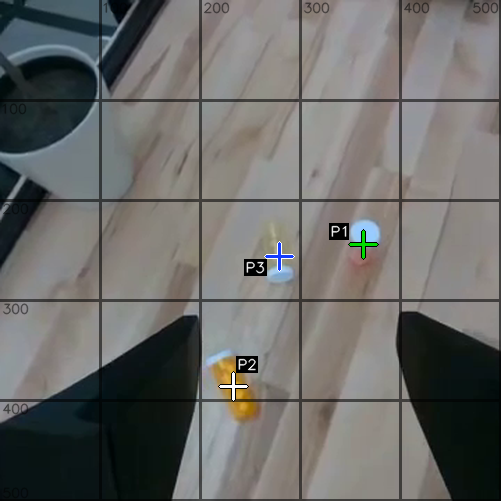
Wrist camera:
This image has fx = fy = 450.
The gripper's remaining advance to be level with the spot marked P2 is 26.3 cm.
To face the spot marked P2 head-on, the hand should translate 3.2 cm to the left and 20.7 cm down.
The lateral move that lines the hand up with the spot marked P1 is 8.8 cm to the right.
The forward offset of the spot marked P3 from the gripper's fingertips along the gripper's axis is 35.3 cm.
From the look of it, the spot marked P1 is 41.2 cm from the camera.
